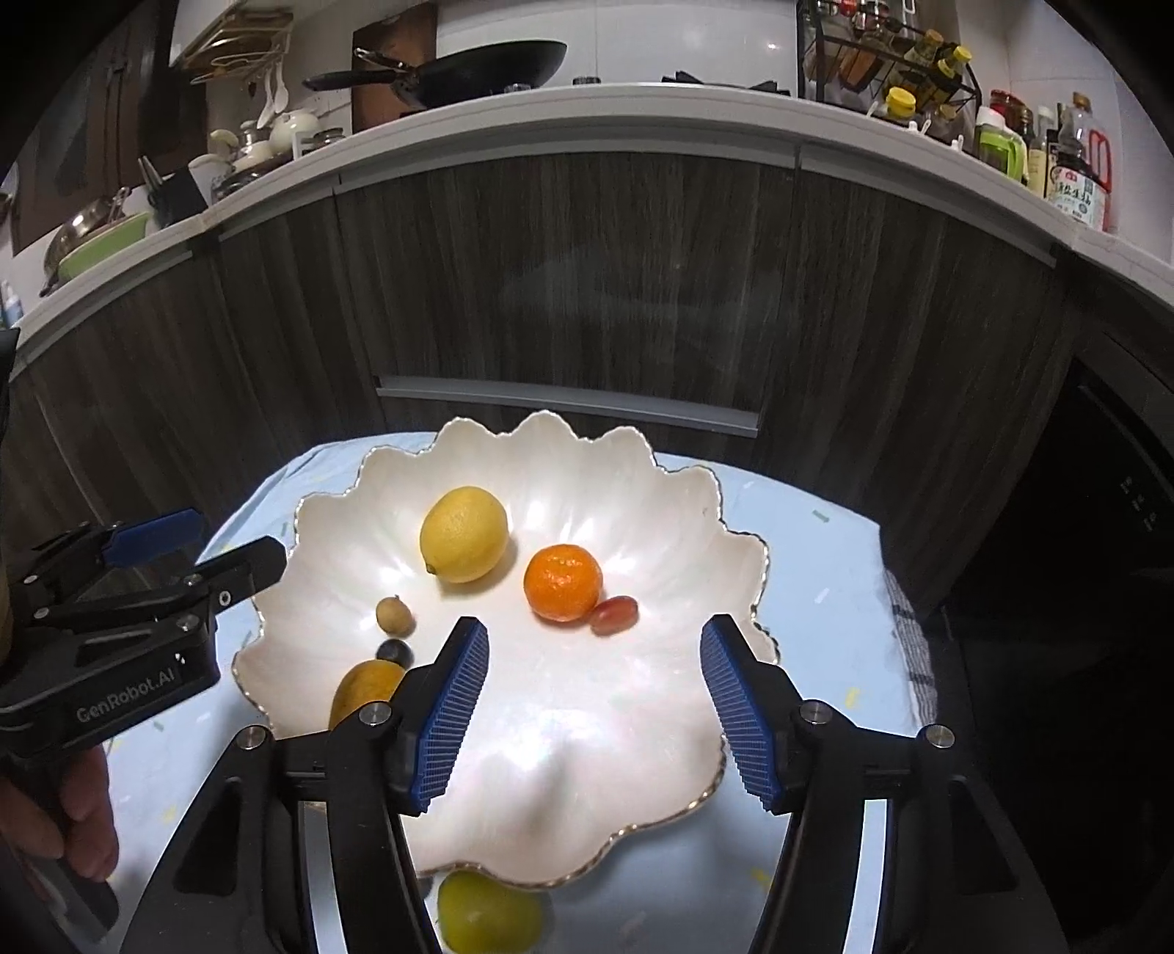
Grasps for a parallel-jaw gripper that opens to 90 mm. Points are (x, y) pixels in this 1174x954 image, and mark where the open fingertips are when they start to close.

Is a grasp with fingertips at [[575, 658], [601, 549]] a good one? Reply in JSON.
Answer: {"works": true}

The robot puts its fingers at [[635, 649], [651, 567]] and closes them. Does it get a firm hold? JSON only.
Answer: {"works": false, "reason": "slips"}

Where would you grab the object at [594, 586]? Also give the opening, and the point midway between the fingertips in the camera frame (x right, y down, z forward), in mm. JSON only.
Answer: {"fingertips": [[500, 631], [623, 561]], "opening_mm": 87, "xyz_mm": [-17, 53, 265]}

